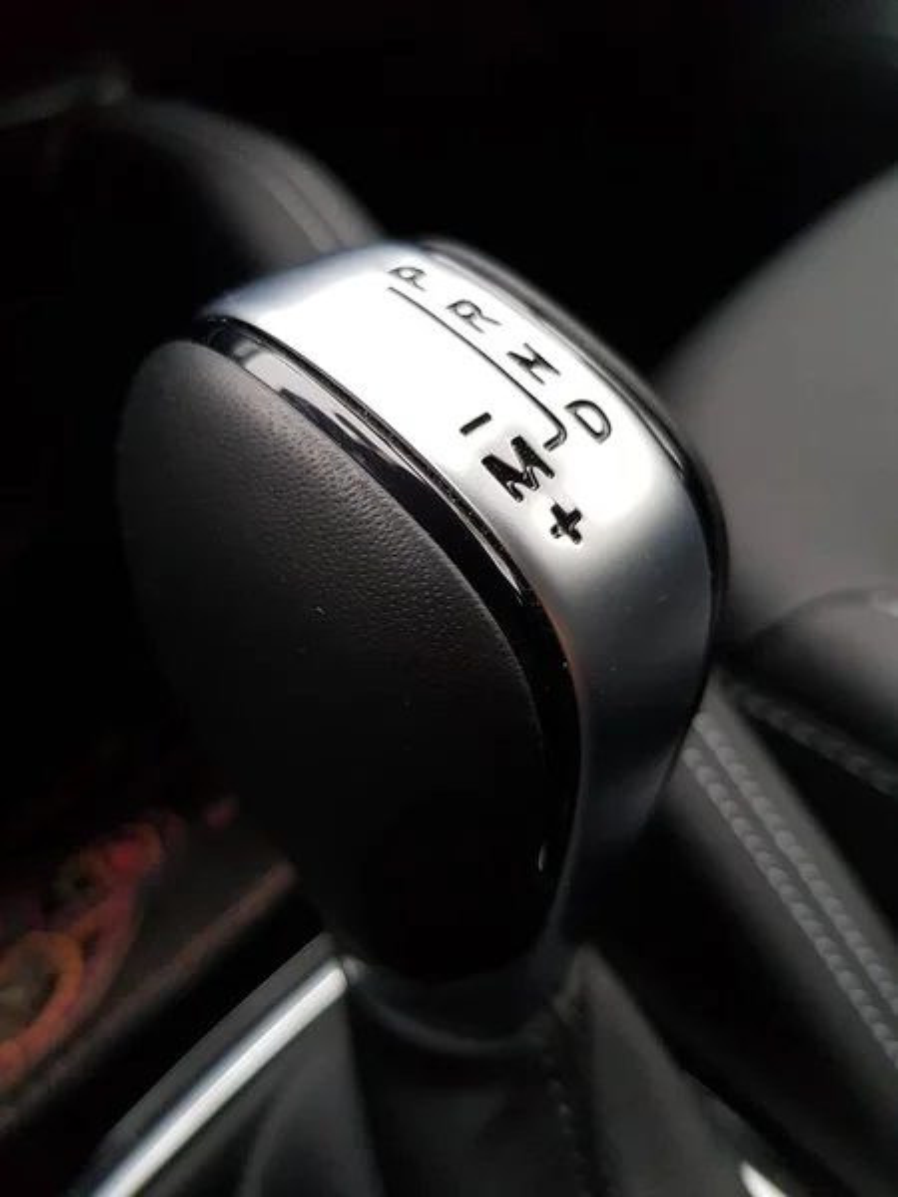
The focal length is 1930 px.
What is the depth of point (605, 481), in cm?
22.2
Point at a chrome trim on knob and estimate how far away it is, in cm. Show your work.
Location: (521, 483)
Edge pixels: (360, 250), (683, 729)
Apparent size = √((683 − 360)² + (729 − 250)²) = 578 px
Real size ≈ 6.7 cm
Distance = focal length × real size ÷ apparent size = 1930 × 6.7 ÷ 578 = 22.4 cm
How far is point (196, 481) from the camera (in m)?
0.228
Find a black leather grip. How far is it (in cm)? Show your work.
Location: (336, 667)
Edge pixels: (156, 356), (503, 954)
Apparent size = √((503 − 156)² + (954 − 356)²) = 691 px
Real size ≈ 8.1 cm
Distance = focal length × real size ÷ apparent size = 1930 × 8.1 ÷ 691 = 22.6 cm
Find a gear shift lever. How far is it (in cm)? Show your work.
Location: (422, 591)
Edge pixels: (320, 262), (523, 944)
Apparent size = √((523 − 320)² + (944 − 262)²) = 712 px
Real size ≈ 8.3 cm
Distance = focal length × real size ÷ apparent size = 1930 × 8.3 ÷ 712 = 22.5 cm
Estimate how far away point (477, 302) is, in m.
0.236
